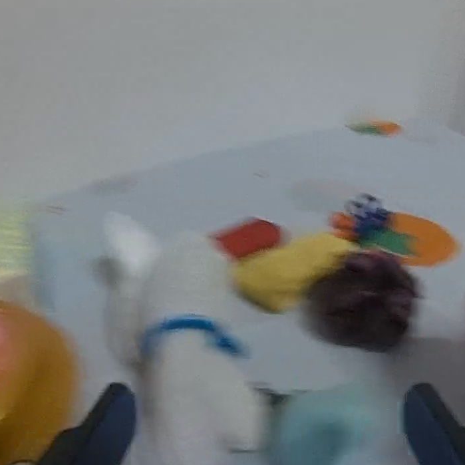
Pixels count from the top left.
Prompt: Give me the range from the camera to the yellow cloth at (274, 279).
Response: 238 mm

Prompt: What would a ruler say the yellow cloth at (274, 279) is, lengthwise?
Response: 71 mm

